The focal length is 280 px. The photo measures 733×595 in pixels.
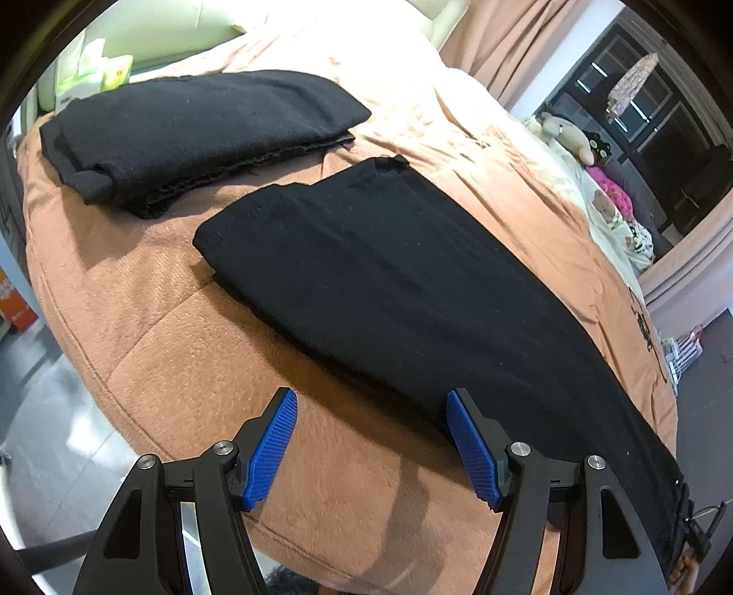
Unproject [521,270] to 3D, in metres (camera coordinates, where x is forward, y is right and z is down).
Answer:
(0.259, 0.158, -0.047)

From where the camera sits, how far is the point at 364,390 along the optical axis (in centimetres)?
13.1

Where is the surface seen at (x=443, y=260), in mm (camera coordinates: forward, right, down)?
(208, 58, -43)

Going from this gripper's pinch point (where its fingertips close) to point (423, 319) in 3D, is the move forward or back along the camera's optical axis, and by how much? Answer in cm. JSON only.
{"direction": "forward", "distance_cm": 3.3}

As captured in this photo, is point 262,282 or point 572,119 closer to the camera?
point 262,282

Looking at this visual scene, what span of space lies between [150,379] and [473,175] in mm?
502

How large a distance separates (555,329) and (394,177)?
214 millimetres

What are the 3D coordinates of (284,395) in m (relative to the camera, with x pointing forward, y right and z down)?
(0.102, -0.032, 0.030)

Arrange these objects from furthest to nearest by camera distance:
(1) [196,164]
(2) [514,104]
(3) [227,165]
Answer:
(2) [514,104], (3) [227,165], (1) [196,164]

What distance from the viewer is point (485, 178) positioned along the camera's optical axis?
0.439 m

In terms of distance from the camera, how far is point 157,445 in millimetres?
82

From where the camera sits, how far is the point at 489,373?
6.43 inches

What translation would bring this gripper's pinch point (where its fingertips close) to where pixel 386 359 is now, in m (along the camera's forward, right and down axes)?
(0.001, 0.009, -0.015)

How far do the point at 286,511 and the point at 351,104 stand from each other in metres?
0.342

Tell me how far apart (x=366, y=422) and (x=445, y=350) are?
0.205 feet

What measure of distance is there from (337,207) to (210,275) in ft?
0.310

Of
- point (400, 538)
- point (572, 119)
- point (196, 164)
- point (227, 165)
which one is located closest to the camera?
point (400, 538)

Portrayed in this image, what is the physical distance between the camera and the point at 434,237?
0.719 feet

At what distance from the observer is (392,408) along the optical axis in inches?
5.20

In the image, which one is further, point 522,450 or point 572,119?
point 572,119

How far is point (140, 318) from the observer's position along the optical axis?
0.098 metres

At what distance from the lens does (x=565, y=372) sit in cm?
21.0

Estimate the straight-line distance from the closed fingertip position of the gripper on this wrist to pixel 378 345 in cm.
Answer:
2.2

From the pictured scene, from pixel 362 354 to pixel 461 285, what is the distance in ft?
0.360

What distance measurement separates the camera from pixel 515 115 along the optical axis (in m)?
1.056

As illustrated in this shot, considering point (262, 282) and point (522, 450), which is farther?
point (262, 282)

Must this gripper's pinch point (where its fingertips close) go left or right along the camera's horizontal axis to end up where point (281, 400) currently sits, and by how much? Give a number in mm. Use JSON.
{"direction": "left", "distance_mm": 32}
